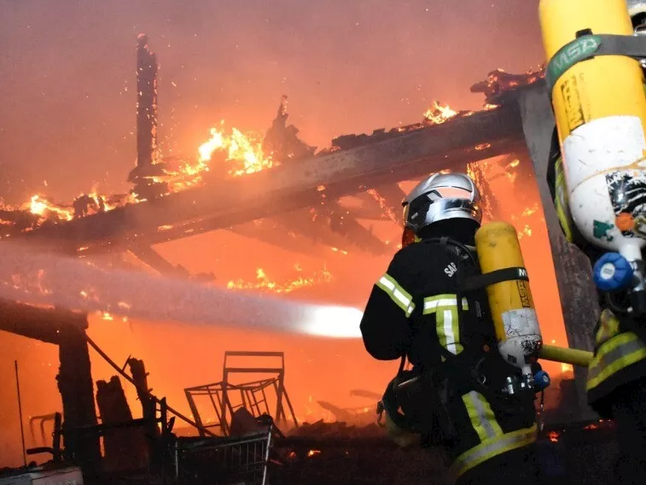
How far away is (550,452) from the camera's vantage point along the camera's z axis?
412 centimetres

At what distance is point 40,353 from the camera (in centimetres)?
1741

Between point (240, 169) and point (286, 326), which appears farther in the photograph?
point (286, 326)

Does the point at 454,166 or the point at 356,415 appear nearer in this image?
the point at 454,166

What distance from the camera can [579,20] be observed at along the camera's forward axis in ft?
4.85

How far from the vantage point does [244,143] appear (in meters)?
12.7

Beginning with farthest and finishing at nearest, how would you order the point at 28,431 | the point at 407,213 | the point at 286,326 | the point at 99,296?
the point at 286,326
the point at 28,431
the point at 99,296
the point at 407,213

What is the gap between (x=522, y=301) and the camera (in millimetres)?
3244

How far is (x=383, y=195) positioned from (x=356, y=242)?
13.5 ft

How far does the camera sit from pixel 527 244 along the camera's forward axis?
18.9 meters

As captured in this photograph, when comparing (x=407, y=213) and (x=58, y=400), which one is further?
(x=58, y=400)

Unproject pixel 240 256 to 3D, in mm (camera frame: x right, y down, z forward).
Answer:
(-3096, 556, 23099)

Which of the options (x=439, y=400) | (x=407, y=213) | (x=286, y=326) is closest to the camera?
(x=439, y=400)

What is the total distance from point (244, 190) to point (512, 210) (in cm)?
857

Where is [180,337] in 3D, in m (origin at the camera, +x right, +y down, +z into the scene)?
(-5.80, 3.97, 25.15)

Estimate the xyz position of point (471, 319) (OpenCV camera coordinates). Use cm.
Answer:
(92, 48, 348)

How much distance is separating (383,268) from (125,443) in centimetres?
1353

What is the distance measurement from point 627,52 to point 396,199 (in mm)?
13323

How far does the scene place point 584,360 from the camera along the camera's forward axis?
283 centimetres

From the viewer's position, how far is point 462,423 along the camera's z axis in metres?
3.23

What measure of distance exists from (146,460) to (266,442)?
15.6ft

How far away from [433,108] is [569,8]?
8.25 meters

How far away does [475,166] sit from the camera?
472 inches
